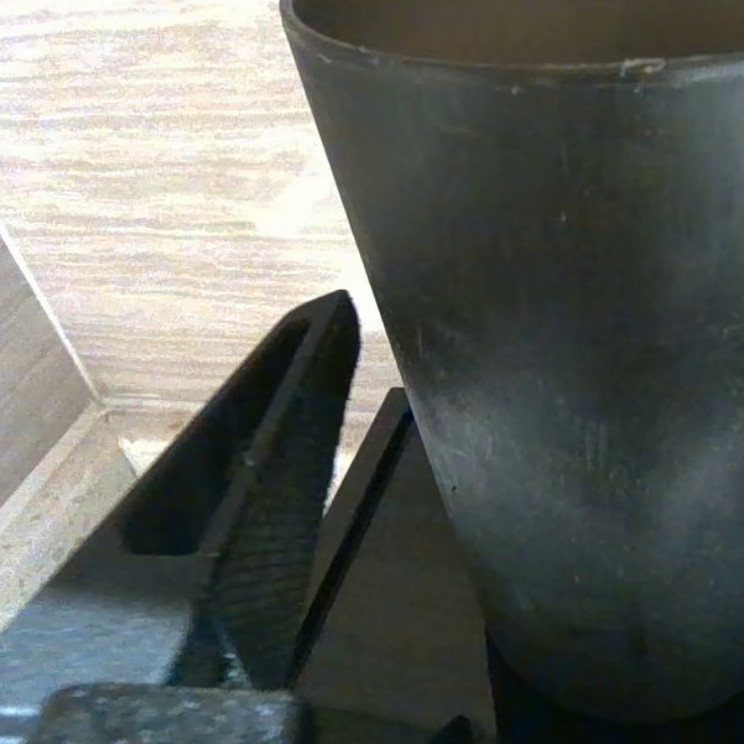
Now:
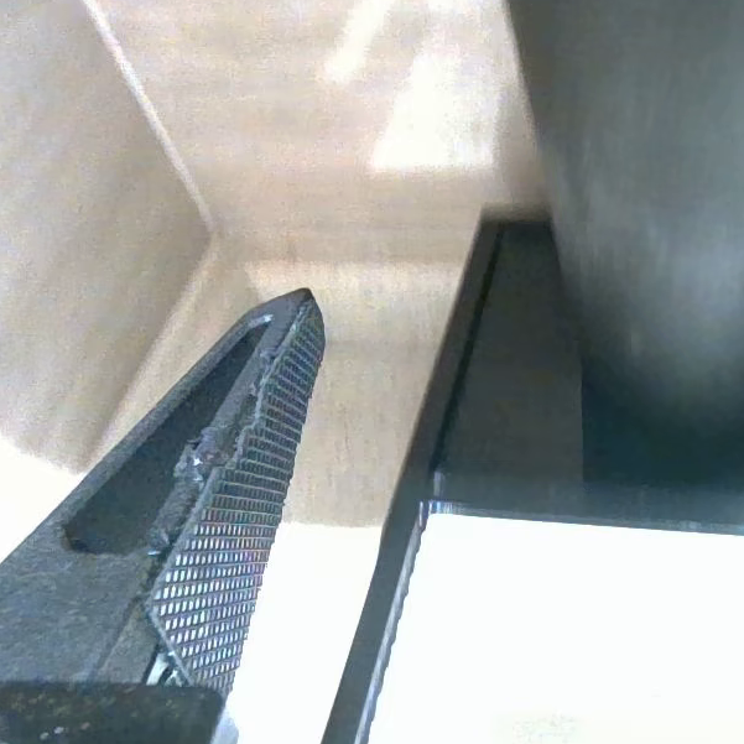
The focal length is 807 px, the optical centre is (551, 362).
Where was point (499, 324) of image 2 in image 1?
[396, 539]
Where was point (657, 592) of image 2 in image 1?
out of view
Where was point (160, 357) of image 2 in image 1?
out of view
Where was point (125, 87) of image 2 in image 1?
out of view
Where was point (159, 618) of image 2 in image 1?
on the gripper
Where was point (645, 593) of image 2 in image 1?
out of view
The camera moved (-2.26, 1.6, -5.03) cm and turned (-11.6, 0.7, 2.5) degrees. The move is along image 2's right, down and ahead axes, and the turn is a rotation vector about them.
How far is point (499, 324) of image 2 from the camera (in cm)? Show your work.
Match in image 1: (396, 539)
Lens distortion: small
Without the rotation = (396, 539) rotated by (11.6, -0.7, -2.5) degrees = (394, 380)
Disparity in x = 394 - 499 = -105 px
Pixels from centre = 394 - 551 = -157 px
Depth = (focal length * move right - pixels from centre * move ahead) / disparity = (807 * (-2.26) - (-157) * (-5.03)) / (-105) = (-1823.82 - 789.71) / (-105) = -2613.53 / (-105) = 24.9 cm
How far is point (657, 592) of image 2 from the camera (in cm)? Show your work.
Match in image 1: out of view, so can't triangulate
Depth by eye ~ 19.3 cm
